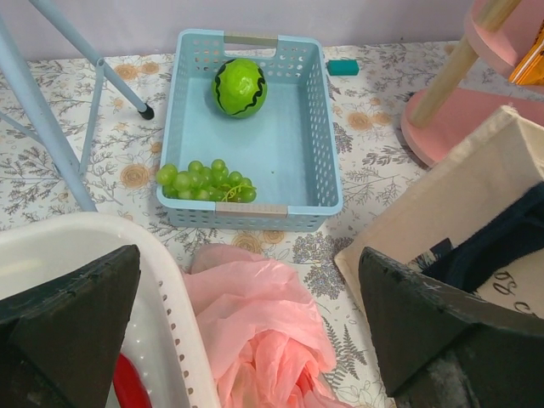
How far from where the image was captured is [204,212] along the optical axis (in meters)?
0.421

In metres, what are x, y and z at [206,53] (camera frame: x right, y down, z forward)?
(-0.100, -0.228, 0.551)

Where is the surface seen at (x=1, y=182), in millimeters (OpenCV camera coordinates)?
(-357, -29, 458)

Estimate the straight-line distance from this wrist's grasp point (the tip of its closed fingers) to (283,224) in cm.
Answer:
30.8

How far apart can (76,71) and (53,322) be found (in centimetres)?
60.3

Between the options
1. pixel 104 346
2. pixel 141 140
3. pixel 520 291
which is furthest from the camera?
pixel 141 140

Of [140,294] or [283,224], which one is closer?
[140,294]

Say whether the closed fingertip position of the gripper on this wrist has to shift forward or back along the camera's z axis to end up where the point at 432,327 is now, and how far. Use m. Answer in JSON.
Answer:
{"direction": "back", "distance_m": 0.060}

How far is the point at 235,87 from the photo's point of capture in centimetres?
50.3

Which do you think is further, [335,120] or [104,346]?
[335,120]

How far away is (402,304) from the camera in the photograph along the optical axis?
105mm

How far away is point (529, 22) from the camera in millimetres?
413

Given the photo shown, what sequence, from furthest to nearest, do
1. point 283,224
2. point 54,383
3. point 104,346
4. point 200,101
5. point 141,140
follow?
point 200,101, point 141,140, point 283,224, point 104,346, point 54,383

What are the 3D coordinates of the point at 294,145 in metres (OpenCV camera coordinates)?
(0.033, -0.087, 0.553)

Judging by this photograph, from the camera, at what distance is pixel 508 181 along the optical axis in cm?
25.1

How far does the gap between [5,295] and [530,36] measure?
2.004 feet

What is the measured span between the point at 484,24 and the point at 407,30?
300mm

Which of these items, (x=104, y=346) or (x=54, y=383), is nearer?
(x=54, y=383)

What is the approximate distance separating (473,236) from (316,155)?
26.7cm

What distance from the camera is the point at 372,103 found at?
624mm

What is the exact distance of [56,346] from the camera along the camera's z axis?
84 millimetres

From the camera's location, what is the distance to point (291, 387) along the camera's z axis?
0.793ft

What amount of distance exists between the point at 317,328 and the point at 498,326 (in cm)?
19.4

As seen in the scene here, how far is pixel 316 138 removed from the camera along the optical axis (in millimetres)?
517

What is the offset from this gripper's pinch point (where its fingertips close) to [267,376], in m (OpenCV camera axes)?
(0.007, 0.099, 0.103)

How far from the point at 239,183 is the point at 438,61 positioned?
488 millimetres

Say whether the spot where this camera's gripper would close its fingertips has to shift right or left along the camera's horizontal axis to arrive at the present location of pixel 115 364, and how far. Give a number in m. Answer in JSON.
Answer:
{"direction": "left", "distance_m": 0.043}
